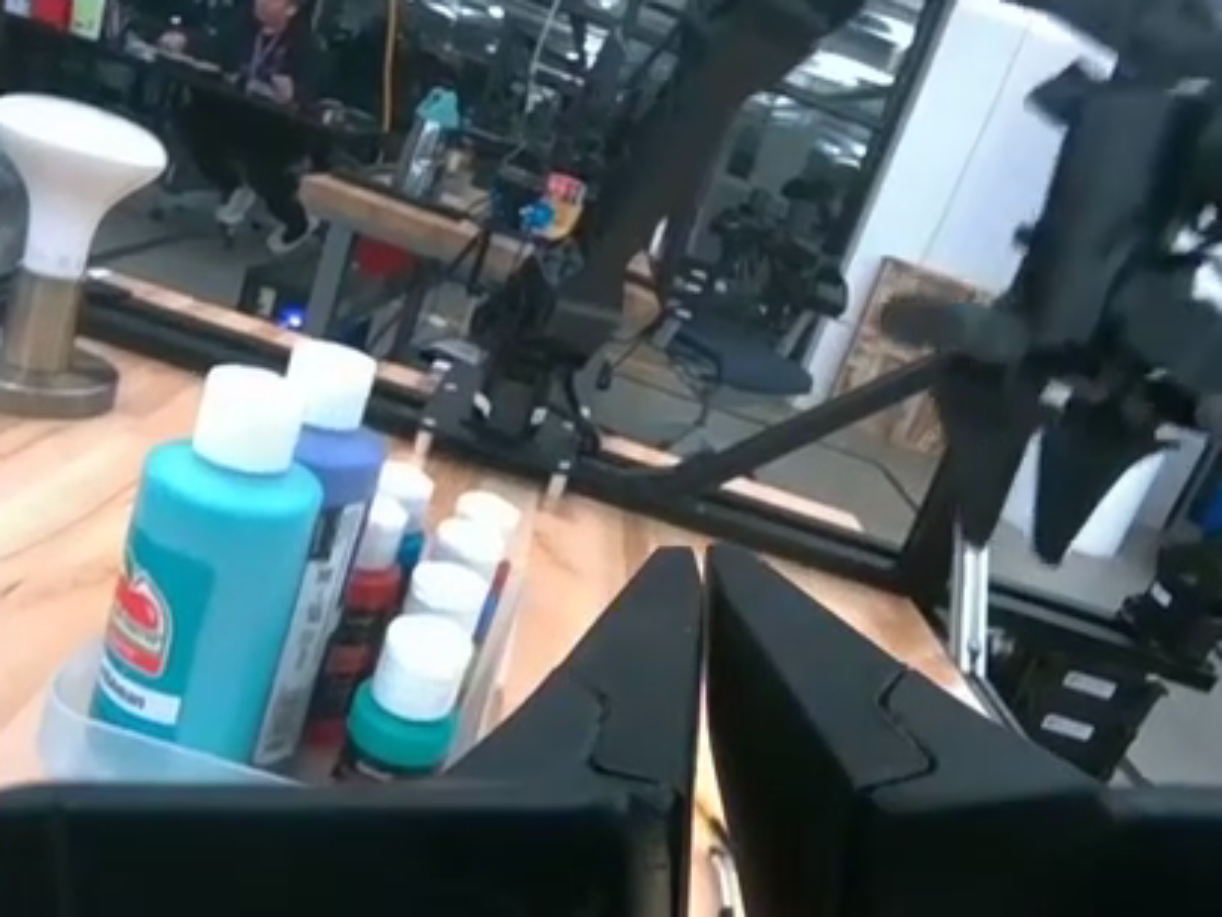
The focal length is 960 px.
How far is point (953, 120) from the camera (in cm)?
416.9
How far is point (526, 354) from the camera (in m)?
0.73
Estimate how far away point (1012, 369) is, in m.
0.39
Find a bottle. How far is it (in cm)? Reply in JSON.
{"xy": [226, 503], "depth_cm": 26.1}
